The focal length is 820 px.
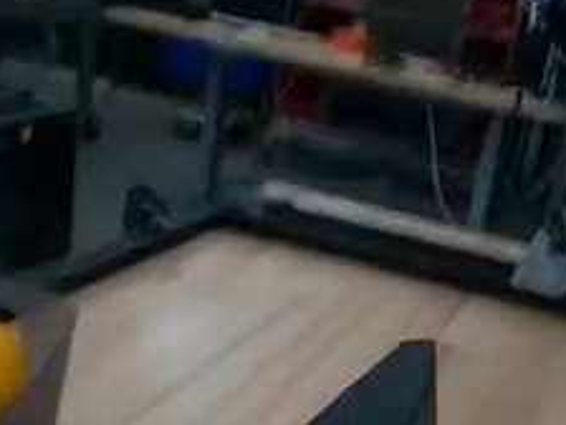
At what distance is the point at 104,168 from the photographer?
143.43 inches

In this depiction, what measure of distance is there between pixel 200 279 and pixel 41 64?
370.6cm

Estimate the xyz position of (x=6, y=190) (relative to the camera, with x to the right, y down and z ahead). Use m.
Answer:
(-0.763, -0.058, 2.554)

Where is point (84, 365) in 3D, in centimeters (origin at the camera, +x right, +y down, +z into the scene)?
(-12.2, 9.8, 55.6)

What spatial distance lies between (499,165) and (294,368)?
2.597 meters

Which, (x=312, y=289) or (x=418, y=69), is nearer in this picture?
(x=312, y=289)

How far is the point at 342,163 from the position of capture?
3.620m

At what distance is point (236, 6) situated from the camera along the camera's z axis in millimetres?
4116

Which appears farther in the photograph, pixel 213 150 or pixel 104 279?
pixel 213 150

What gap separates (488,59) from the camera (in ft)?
11.034

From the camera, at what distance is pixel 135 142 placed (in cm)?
416.0

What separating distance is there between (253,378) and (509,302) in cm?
28.2

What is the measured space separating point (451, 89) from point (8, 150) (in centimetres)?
144.2

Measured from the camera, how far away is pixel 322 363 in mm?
585

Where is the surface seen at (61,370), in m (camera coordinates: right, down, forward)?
(-0.102, 0.076, 0.418)

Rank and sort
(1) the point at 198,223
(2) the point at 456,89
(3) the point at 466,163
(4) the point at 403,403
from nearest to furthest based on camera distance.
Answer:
(4) the point at 403,403, (1) the point at 198,223, (2) the point at 456,89, (3) the point at 466,163

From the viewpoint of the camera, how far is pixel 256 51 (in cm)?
322.2

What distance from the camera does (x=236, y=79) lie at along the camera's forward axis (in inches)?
145.50

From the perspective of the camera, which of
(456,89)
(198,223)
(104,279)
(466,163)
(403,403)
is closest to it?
(403,403)

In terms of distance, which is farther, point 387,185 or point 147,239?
point 387,185

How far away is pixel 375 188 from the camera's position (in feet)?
11.661

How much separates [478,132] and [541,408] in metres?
2.860

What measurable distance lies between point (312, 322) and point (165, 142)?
12.021 ft
